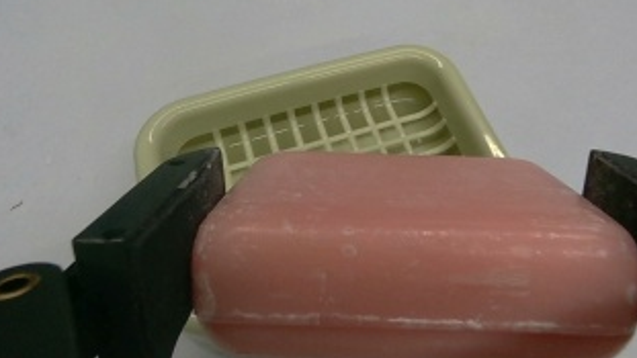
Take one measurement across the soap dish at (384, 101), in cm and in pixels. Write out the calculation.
True size ≈ 11.9 cm
Edges: (138, 136), (474, 98)
Apparent size = √((474 − 138)² + (136 − 98)²) = 338 px
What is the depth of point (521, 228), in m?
0.071
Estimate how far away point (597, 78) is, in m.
0.214
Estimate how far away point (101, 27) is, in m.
0.219
